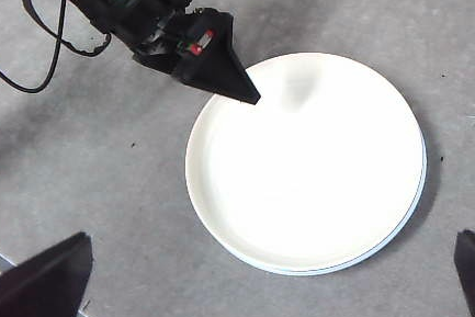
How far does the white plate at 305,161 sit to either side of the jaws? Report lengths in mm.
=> 29 millimeters right.
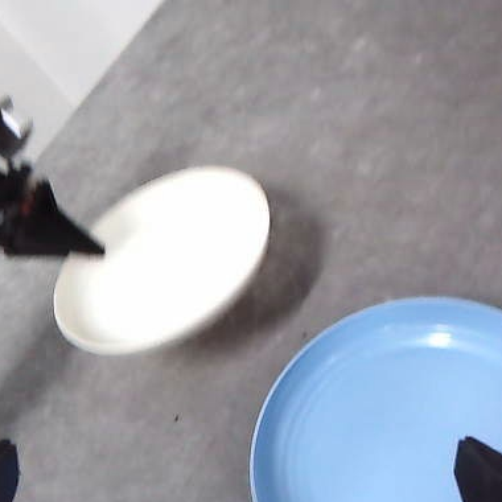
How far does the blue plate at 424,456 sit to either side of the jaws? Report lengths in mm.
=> 111 millimeters right.
